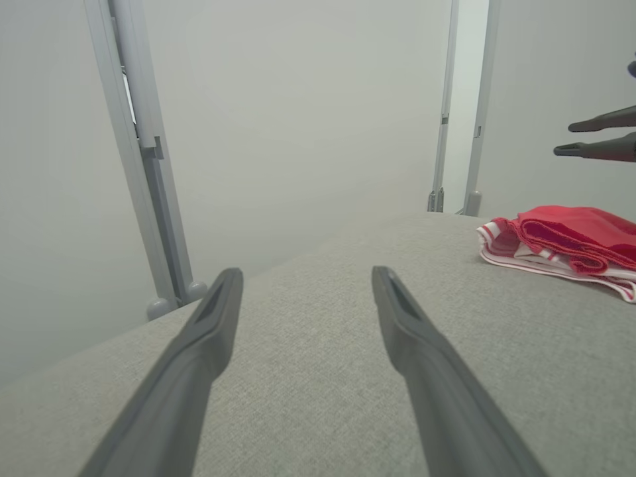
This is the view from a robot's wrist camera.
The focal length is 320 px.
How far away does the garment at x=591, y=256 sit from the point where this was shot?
Looks like 27.7 centimeters.
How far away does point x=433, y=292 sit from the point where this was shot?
Looks like 27.7 centimeters.
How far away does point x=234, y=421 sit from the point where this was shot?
Looks like 16.4 centimeters.
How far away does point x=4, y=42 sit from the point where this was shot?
Looks like 34.7 centimeters.
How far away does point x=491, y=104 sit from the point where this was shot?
Looks like 103.8 centimeters.
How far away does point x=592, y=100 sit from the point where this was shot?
Looks like 84.6 centimeters.
